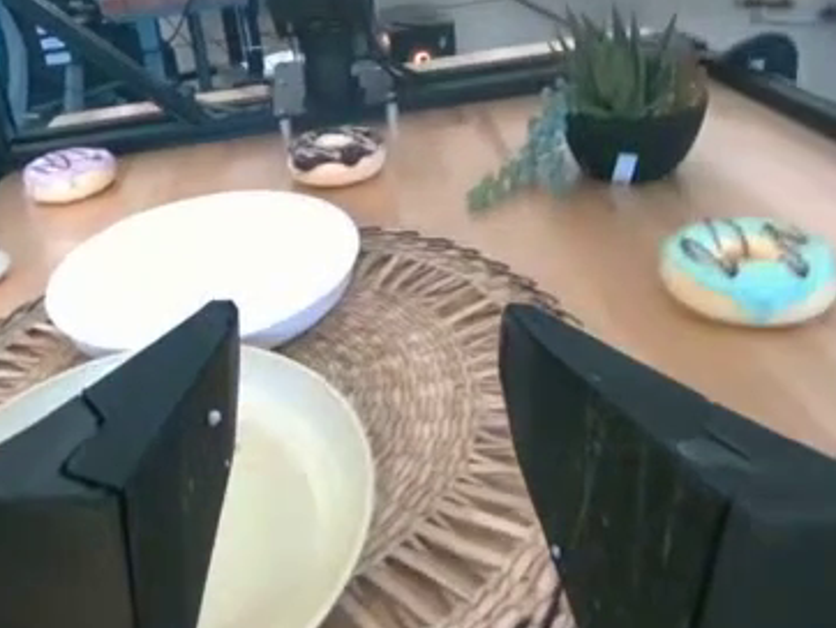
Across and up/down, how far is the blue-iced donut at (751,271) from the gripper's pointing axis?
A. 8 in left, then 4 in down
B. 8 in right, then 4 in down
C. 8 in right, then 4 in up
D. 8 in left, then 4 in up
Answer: B.
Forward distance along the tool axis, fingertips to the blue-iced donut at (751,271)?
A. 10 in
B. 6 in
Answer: A.
